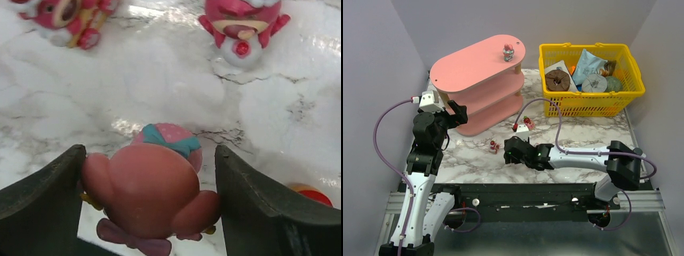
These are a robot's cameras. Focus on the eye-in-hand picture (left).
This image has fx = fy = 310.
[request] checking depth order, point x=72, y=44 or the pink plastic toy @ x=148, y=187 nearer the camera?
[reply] pink plastic toy @ x=148, y=187
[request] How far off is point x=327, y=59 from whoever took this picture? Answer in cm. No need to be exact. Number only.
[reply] 18
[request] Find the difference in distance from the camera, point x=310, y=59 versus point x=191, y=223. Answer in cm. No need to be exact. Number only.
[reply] 7
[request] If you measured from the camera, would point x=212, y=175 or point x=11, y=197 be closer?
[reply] point x=11, y=197
